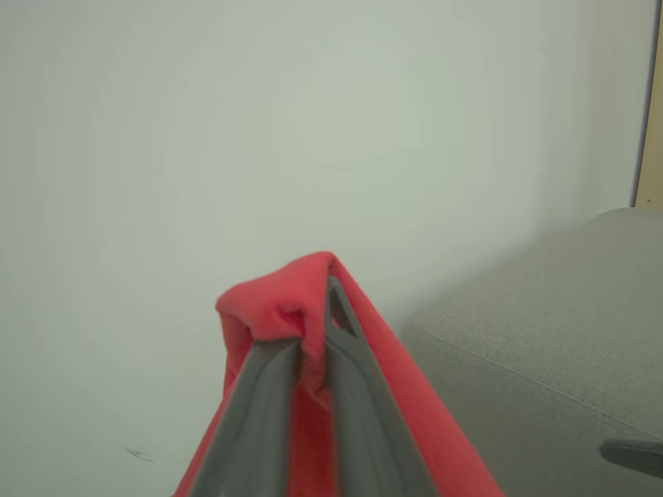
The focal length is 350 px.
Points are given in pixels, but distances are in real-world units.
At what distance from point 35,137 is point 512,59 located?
3.625 feet

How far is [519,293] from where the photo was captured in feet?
2.10

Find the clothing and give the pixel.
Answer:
(268, 307)

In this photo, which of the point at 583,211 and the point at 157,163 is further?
the point at 583,211

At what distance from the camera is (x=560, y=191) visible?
1.24 meters

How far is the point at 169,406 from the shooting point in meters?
0.63

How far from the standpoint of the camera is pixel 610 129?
137.2 cm

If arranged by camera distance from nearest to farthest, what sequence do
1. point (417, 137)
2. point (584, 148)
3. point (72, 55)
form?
point (72, 55) < point (417, 137) < point (584, 148)

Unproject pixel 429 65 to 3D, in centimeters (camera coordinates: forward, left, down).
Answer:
(80.9, -22.4, -42.2)

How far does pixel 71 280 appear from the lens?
1.682 ft

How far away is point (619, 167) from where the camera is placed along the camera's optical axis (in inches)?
58.16

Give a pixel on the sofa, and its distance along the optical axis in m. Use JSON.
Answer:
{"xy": [607, 332], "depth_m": 0.496}

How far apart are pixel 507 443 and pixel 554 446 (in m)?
0.07

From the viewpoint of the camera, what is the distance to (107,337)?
0.55m

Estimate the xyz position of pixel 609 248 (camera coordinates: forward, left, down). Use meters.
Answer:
(0.790, -0.629, 0.001)

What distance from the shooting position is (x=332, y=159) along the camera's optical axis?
724 mm

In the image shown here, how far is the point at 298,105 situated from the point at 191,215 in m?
0.29

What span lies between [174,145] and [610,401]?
0.71 metres

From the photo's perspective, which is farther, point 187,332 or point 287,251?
point 287,251

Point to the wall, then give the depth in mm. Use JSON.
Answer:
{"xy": [522, 232], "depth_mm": 1160}
